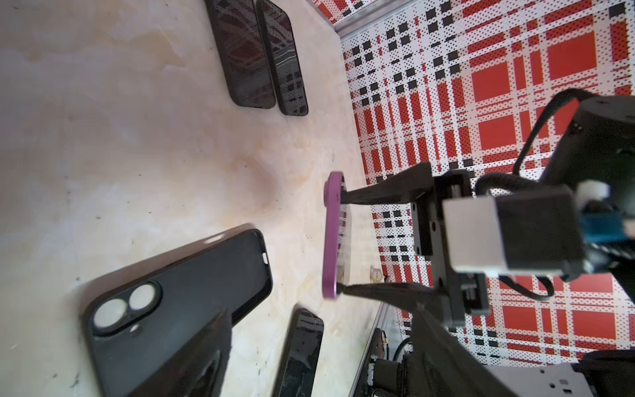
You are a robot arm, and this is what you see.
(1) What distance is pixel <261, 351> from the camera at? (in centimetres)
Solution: 24.5 centimetres.
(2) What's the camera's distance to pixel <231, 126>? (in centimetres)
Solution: 24.7 centimetres.
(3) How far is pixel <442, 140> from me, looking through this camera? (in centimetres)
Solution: 60.8 centimetres.
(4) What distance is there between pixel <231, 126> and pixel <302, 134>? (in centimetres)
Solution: 14.9 centimetres.
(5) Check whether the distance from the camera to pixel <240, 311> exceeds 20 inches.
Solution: No.
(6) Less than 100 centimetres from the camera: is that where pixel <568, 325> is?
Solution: Yes.
